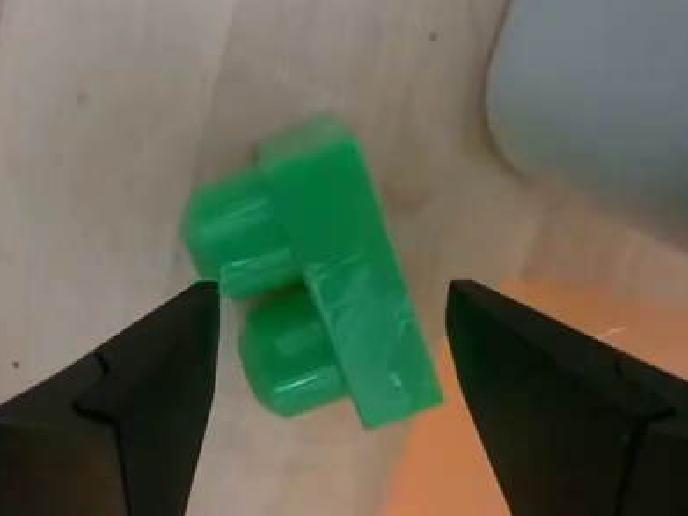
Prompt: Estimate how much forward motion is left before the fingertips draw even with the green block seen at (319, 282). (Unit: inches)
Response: 0.2 inches

